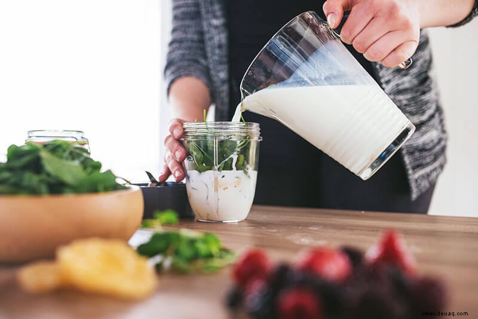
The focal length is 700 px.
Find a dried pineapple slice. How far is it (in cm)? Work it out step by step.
Pixel: (106, 268)
Endpoints: (57, 255), (156, 281)
Size in pixels = sqrt((156 - 57)^2 + (281 - 255)^2) = 102 px
Physical size: about 7.1 cm
Depth = focal length * physical size / size in pixels = 700 * 7.1 / 102 = 48.7 cm
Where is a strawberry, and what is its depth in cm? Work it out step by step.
Pixel: (326, 264)
Endpoints: (300, 258), (351, 269)
Size in pixels = sqrt((351 - 300)^2 + (269 - 258)^2) = 52 px
Physical size: about 3.5 cm
Depth = focal length * physical size / size in pixels = 700 * 3.5 / 52 = 47.1 cm
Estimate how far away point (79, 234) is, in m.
0.555
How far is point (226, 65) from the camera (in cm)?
108.6
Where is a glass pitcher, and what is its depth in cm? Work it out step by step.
Pixel: (324, 95)
Endpoints: (263, 47), (392, 153)
Size in pixels = sqrt((392 - 263)^2 + (153 - 47)^2) = 167 px
Physical size: about 18.2 cm
Depth = focal length * physical size / size in pixels = 700 * 18.2 / 167 = 76.3 cm
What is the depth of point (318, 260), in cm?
46.4
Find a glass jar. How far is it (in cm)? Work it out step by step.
Pixel: (220, 168)
Endpoints: (220, 221), (221, 122)
Size in pixels = sqrt((221 - 220)^2 + (221 - 122)^2) = 99 px
Physical size: about 11.5 cm
Depth = focal length * physical size / size in pixels = 700 * 11.5 / 99 = 81.3 cm
